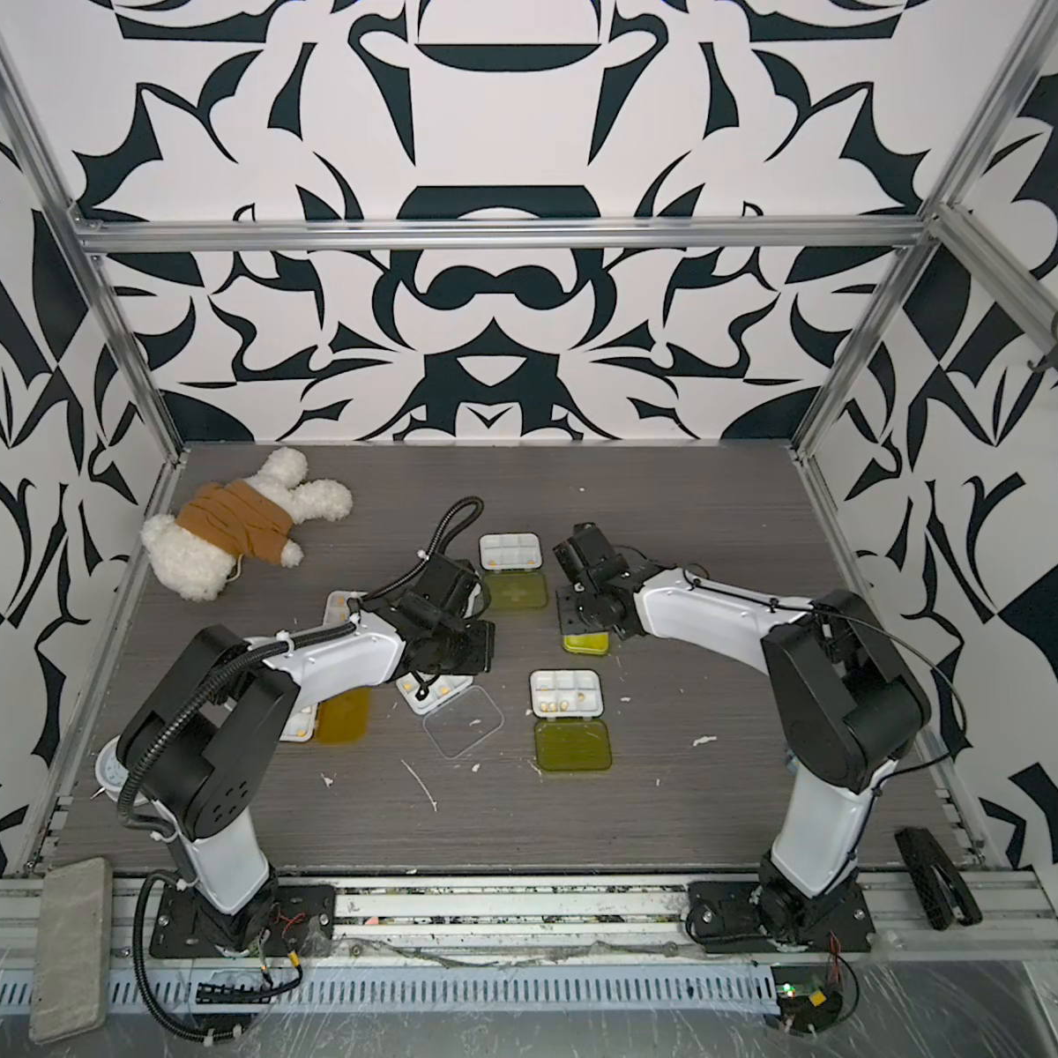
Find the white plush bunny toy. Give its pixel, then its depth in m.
(195, 553), 0.976 m
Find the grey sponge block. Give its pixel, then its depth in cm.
(71, 953), 70.7 cm
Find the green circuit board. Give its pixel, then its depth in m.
(808, 997), 0.716 m
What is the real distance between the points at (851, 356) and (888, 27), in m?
0.47
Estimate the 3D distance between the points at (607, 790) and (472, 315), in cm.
72.5
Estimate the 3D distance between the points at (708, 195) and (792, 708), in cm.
72.8
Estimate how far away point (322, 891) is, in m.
0.77
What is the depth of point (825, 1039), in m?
0.69
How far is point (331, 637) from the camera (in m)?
0.59
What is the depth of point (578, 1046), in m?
0.69
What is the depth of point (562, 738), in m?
0.90
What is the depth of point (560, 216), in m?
0.98
